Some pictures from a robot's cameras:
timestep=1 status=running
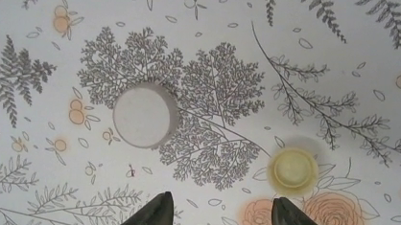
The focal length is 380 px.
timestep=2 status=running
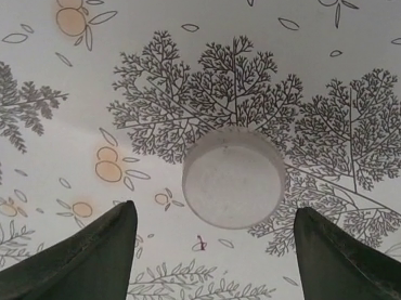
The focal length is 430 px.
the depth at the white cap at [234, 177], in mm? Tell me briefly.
In this image, the depth of the white cap at [234, 177] is roughly 159 millimetres.
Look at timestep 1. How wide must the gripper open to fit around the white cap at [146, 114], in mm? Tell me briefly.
A gripper closing on the white cap at [146, 114] needs an opening of about 41 millimetres.
